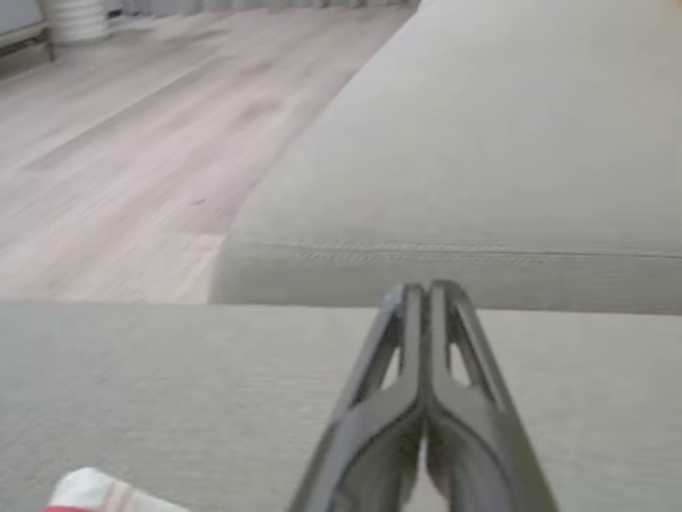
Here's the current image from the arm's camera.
- pixel column 288, row 277 z-depth: 52.6 centimetres
- pixel column 228, row 299 z distance from camera: 55.3 centimetres
- depth of pixel column 666, row 200: 47.4 centimetres
- real distance pixel column 218, row 347 to pixel column 674, row 20: 97.3 centimetres
- measured depth of pixel column 218, row 347: 34.2 centimetres
- distance camera to pixel column 674, row 20: 99.5 centimetres
- pixel column 500, row 7 to pixel column 228, row 299 dist: 81.7 centimetres
- depth at pixel column 512, row 77: 72.0 centimetres
